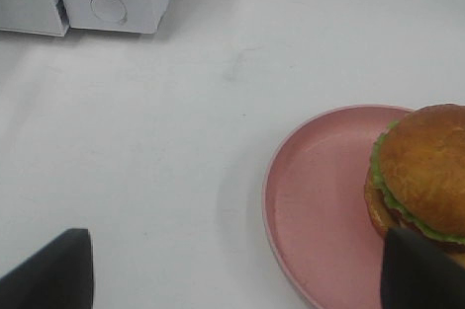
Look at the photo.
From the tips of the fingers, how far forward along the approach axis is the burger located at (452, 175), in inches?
About 6.8 in
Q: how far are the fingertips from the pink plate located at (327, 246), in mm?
About 267 mm
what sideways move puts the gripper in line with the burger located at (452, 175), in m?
Right: 0.136 m
